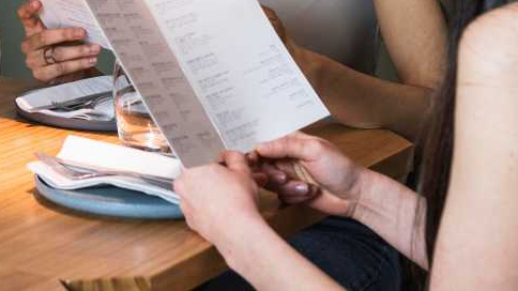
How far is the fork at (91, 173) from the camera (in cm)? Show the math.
Opposite edges: (29, 164), (171, 189)
Actual size ≈ 17.9 cm
Size in pixels = √((171 - 29)² + (189 - 164)²) = 144 px
Focal length ≈ 1100 px
Distance = focal length × actual size / size in pixels = 1100 × 17.9 / 144 = 136.7 cm
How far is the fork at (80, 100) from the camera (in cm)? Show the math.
Opposite edges: (49, 109), (112, 94)
Actual size ≈ 10.6 cm
Size in pixels = √((112 - 49)² + (109 - 94)²) = 65 px
Distance = focal length × actual size / size in pixels = 1100 × 10.6 / 65 = 179.4 cm
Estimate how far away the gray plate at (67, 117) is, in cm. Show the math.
Opposite edges: (15, 106), (114, 115)
Actual size ≈ 15.5 cm
Size in pixels = √((114 - 15)² + (115 - 106)²) = 99 px
Distance = focal length × actual size / size in pixels = 1100 × 15.5 / 99 = 172.2 cm
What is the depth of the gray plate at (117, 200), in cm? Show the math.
Opposite edges: (36, 191), (180, 210)
Actual size ≈ 17.1 cm
Size in pixels = √((180 - 36)² + (210 - 191)²) = 145 px
Distance = focal length × actual size / size in pixels = 1100 × 17.1 / 145 = 129.7 cm
